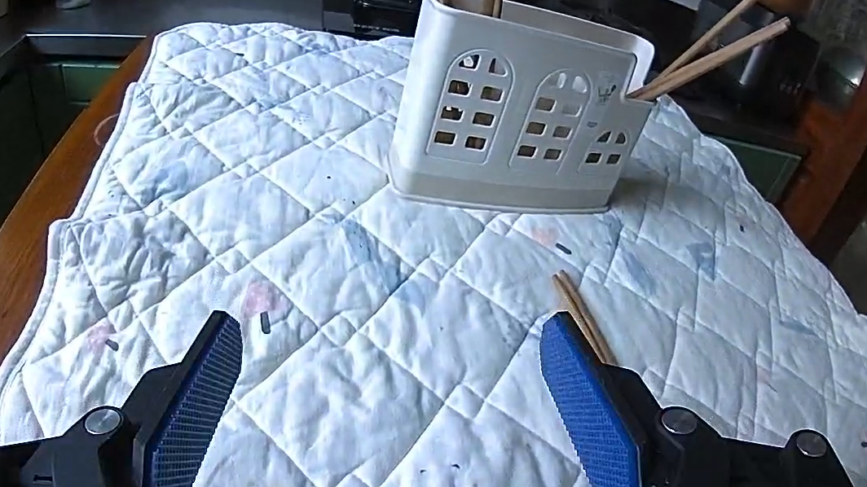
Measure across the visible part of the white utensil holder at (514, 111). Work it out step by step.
Real size ≈ 15.6 cm
Edge pixels: (505, 209), (547, 9)
Apparent size = √((547 − 505)² + (209 − 9)²) = 204 px
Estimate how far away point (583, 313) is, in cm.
29.5
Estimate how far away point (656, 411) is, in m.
0.08
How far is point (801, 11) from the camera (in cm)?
78.8
